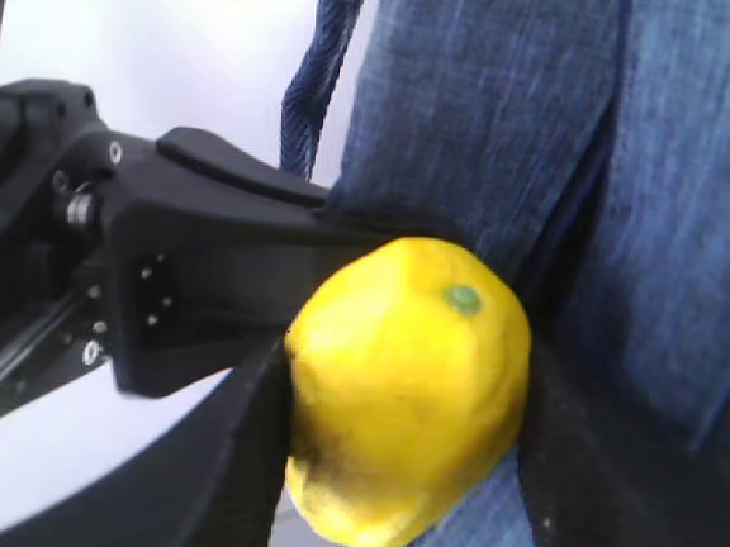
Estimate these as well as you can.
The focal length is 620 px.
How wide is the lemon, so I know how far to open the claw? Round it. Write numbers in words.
four centimetres
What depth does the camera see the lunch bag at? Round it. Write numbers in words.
ten centimetres
